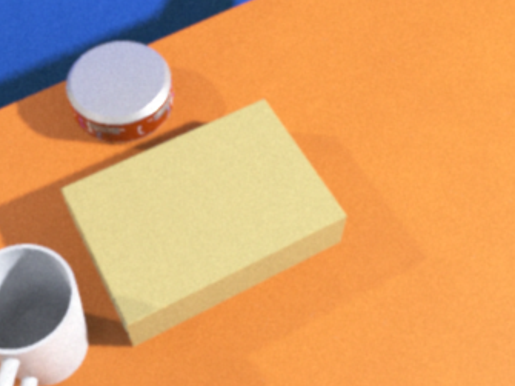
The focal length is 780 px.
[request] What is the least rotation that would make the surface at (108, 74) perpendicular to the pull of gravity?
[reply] 0°
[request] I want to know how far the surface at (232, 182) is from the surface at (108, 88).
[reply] 13.6 centimetres
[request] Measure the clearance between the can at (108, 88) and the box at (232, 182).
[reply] 3.6 centimetres
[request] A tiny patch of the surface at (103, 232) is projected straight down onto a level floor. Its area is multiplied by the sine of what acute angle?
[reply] 90°
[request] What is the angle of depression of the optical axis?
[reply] 60°
